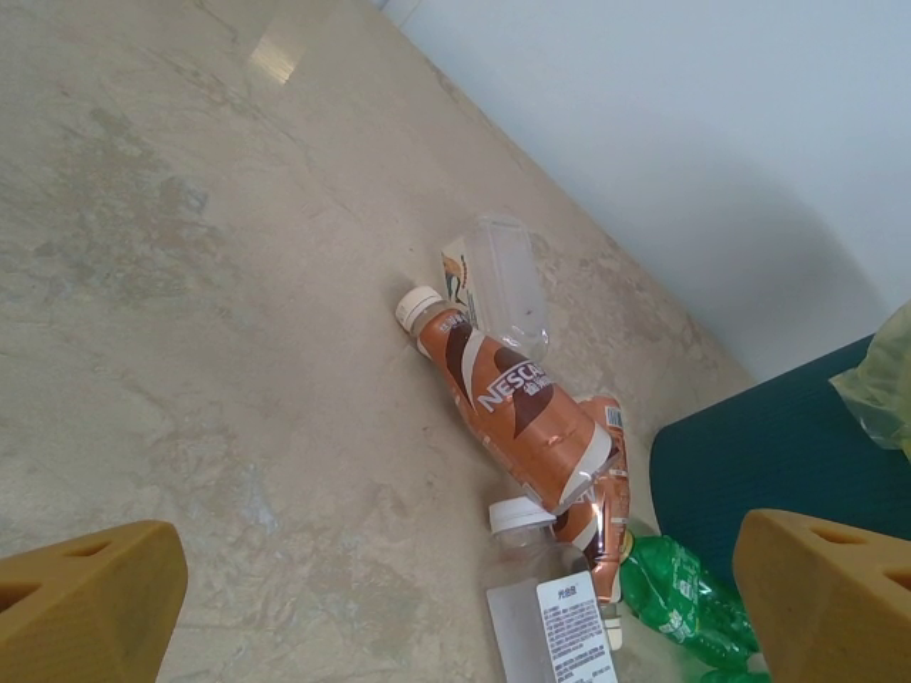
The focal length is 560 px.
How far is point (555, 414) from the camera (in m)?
0.311
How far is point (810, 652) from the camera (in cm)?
7.2
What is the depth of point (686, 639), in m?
0.396
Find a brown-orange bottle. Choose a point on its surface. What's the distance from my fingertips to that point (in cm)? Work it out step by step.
Where the fingertips would meet: pixel (454, 540), depth ≈ 9.4 cm
Brown-orange bottle: pixel (530, 423), depth ≈ 31.0 cm
Forward = object depth − fingertip depth = 31.0 − 9.4 = 21.6 cm
Right of the fingertips ≈ 4.4 cm
Down from the fingertips ≈ 1.3 cm
Total distance = √(forward² + right² + down²) = √(21.6² + 4.4² + 1.3²) = 22.1 cm
